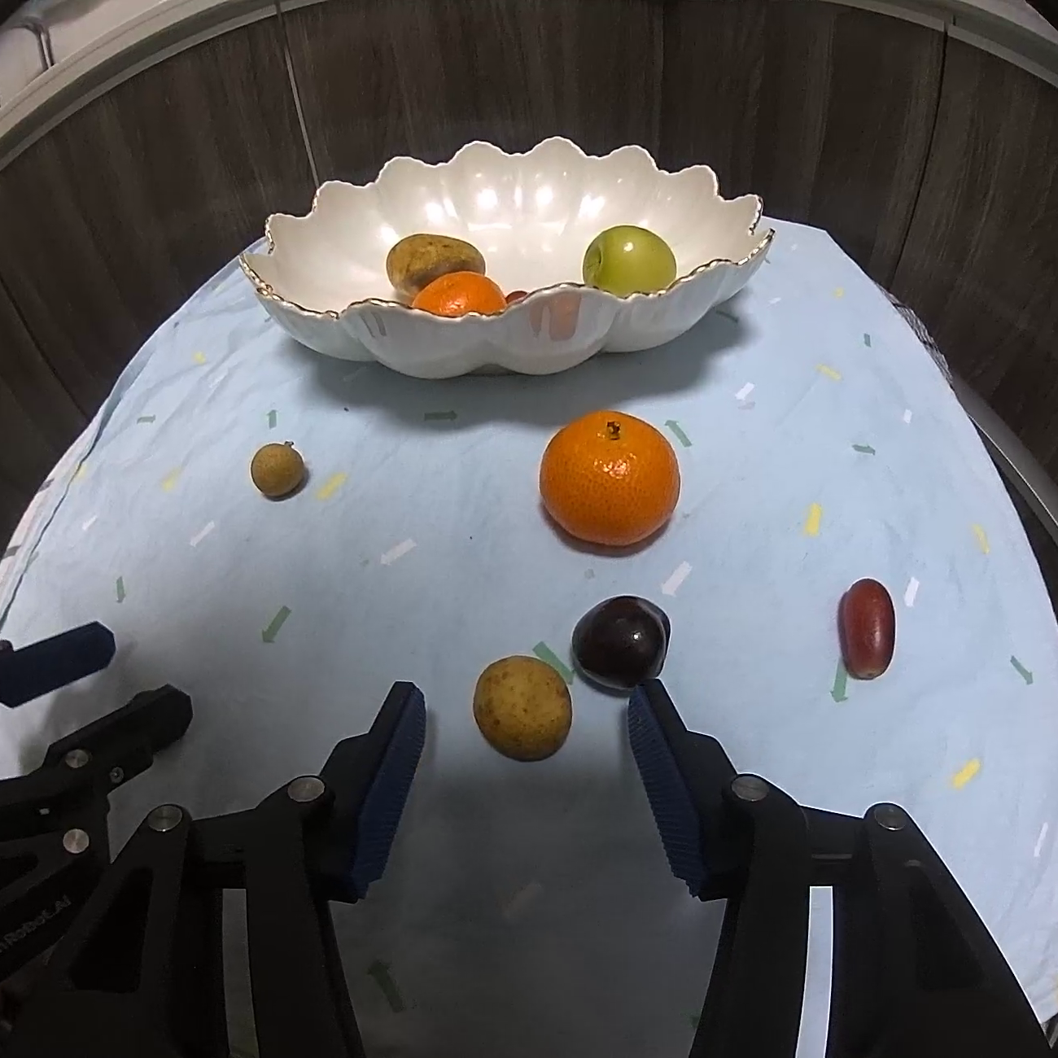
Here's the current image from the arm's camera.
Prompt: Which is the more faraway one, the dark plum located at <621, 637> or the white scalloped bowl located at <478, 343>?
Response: The white scalloped bowl is the farther one.

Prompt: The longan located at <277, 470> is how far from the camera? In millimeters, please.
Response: 182 mm from the camera.

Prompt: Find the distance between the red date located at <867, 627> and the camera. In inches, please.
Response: That's 5.1 in.

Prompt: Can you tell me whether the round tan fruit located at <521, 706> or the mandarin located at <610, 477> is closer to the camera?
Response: That's the round tan fruit.

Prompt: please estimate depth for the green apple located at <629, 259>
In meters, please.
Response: Somewhere near 0.205 m.

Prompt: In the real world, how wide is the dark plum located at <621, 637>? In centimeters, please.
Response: 2.6 cm or so.

